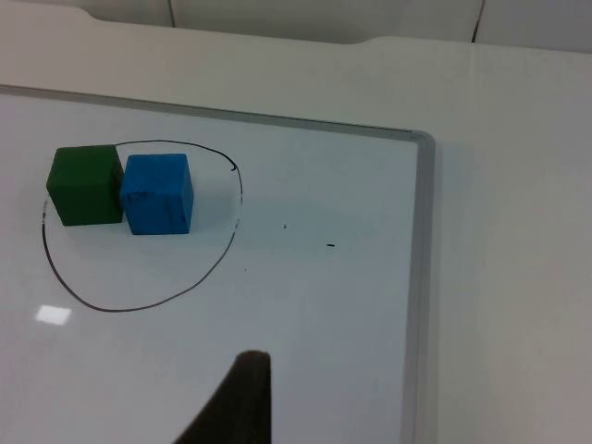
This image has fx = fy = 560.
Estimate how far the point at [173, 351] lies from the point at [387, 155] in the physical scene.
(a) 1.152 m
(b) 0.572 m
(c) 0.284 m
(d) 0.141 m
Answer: (c)
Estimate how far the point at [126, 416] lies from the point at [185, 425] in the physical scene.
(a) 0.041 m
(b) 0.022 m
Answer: (a)
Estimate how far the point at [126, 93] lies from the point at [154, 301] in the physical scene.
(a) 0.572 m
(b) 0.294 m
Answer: (b)
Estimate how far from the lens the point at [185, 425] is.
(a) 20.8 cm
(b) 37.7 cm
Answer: (b)
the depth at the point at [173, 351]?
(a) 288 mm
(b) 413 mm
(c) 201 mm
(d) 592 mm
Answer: (b)
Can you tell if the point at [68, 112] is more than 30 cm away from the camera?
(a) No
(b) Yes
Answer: (b)
